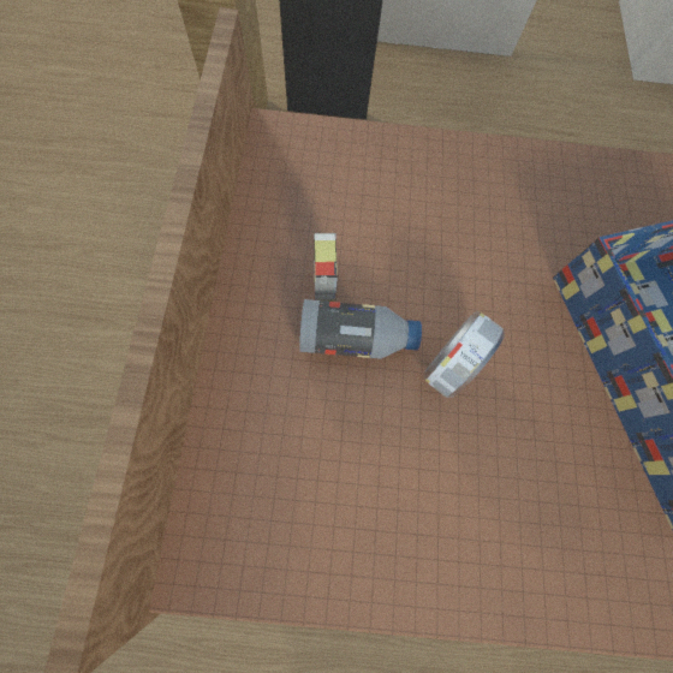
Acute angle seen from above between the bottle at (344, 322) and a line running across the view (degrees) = 4
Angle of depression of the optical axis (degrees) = 71
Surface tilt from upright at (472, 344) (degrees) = 83
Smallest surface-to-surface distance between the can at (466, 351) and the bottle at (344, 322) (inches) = 0.7
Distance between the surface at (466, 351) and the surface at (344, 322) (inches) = 4.5
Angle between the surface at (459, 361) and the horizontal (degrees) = 33
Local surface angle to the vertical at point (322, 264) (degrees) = 90
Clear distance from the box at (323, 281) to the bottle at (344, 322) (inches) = 0.4
